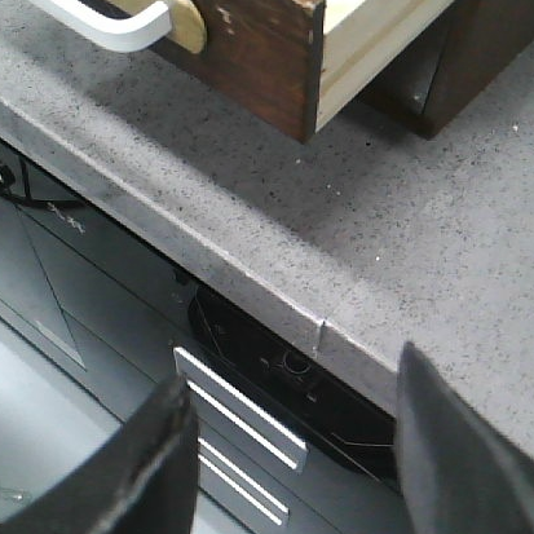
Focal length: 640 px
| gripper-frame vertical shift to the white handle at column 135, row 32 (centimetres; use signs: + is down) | -5.9 |
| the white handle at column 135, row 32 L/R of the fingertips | left |
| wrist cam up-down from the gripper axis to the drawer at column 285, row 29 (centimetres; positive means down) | -6.1 |
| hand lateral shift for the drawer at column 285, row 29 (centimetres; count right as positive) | -0.6 |
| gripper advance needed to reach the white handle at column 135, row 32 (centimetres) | 20.6 |
